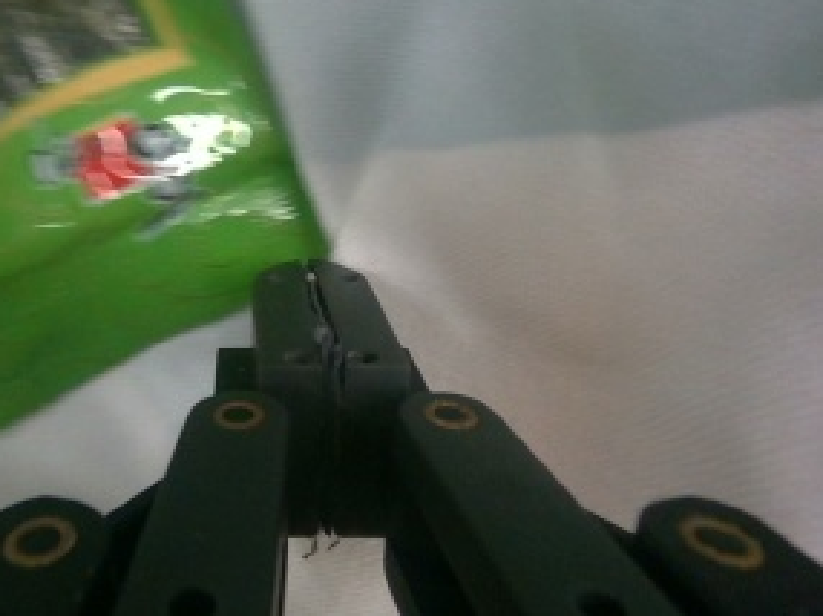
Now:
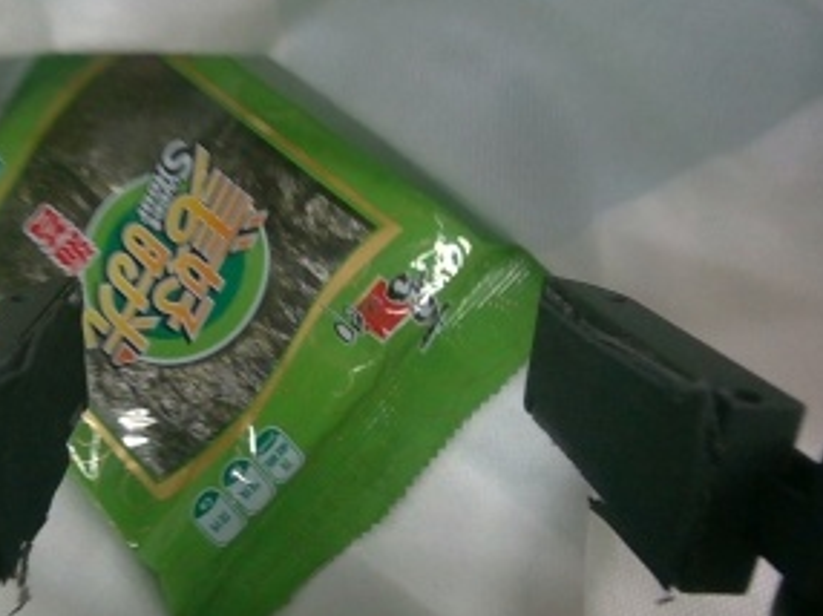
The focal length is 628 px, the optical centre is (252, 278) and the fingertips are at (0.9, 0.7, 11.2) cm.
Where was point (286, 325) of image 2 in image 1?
out of view
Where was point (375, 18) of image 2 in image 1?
out of view
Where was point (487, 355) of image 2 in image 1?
[220, 275]
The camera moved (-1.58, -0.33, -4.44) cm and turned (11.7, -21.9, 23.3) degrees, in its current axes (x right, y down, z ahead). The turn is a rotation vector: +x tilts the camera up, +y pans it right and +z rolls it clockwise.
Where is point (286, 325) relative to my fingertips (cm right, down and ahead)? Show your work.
In image 1: out of view, so can't triangulate
Estimated depth ≈ 15.1 cm
Right of the camera = (x − centre x) × depth ÷ focal length = (286 − 252) × 15.1 ÷ 628 = 0.8 cm
Down from the camera = (y − centre y) × depth ÷ focal length = (325 − 278) × 15.1 ÷ 628 = 1.1 cm
Offset = (right, down, depth) − fingertips = (0.8, 1.1, 15.1) − (0.9, 0.7, 11.2) = (-0.1, 0.4, 3.9) cm
Between the fingers? no
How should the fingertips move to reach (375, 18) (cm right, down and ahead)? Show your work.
In image 1: out of view, so can't triangulate
Estimated depth ≈ 13.8 cm
Right of the camera = (x − centre x) × depth ÷ focal length = (375 − 252) × 13.8 ÷ 628 = 2.7 cm
Down from the camera = (y − centre y) × depth ÷ focal length = (18 − 278) × 13.8 ÷ 628 = -5.7 cm
Offset = (right, down, depth) − fingertips = (2.7, -5.7, 13.8) − (0.9, 0.7, 11.2) = (1.8, -6.4, 2.6) cm
Between the fingers? no
